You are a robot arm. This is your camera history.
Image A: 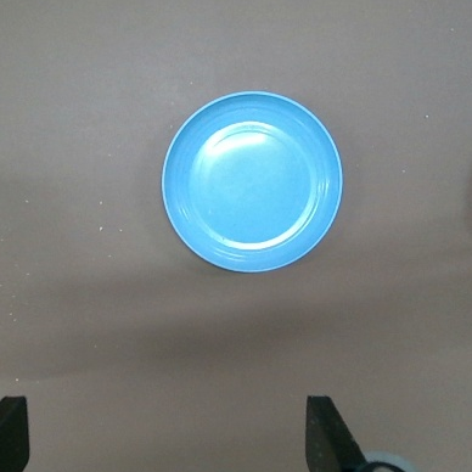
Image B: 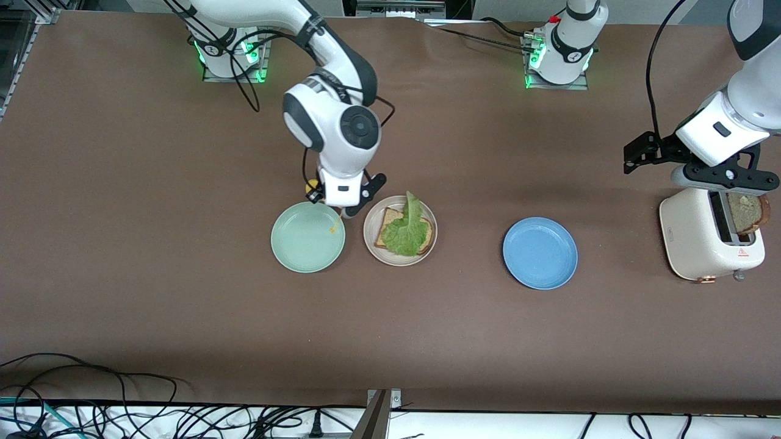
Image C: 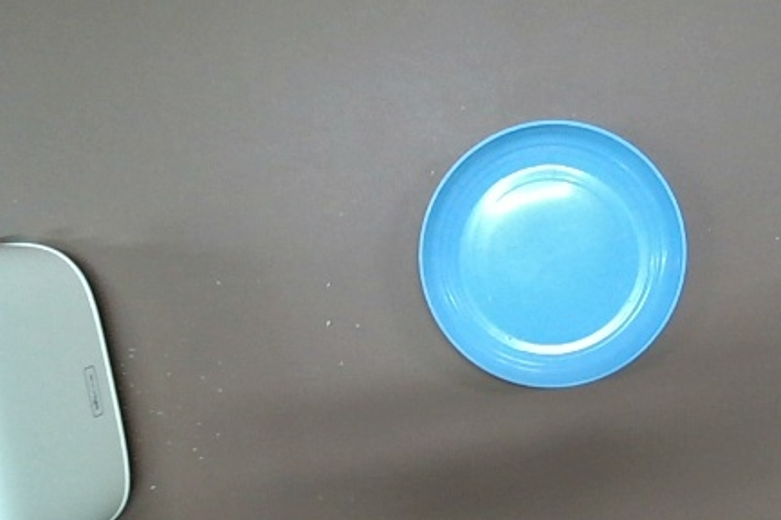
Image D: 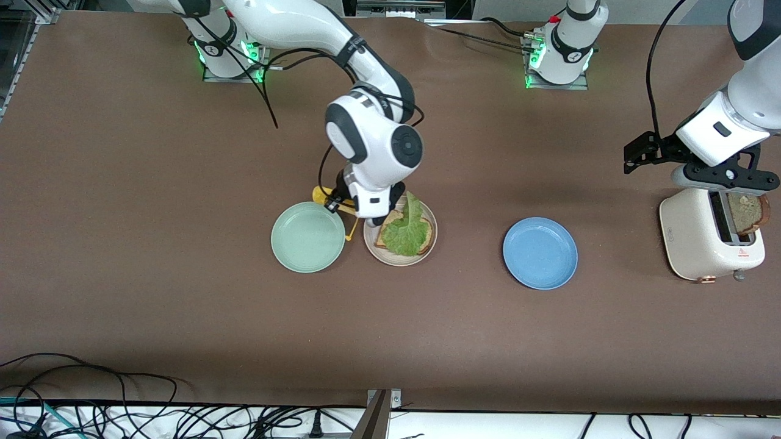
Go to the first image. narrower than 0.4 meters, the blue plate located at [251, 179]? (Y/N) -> Y.
